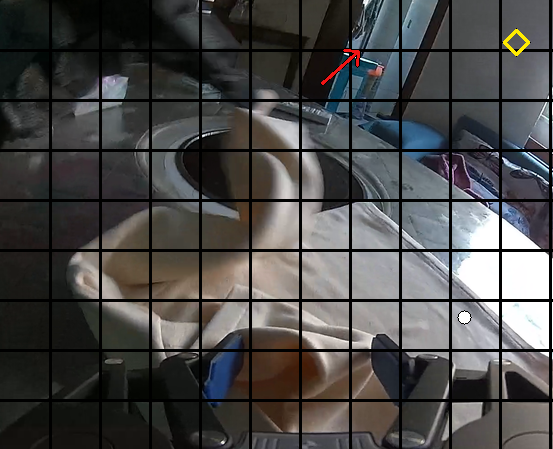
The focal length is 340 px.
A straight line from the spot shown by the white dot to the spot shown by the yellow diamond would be 81in long.
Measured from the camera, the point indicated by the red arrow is 157in away.
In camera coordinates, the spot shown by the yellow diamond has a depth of 55in.
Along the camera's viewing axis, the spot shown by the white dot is 9in out.
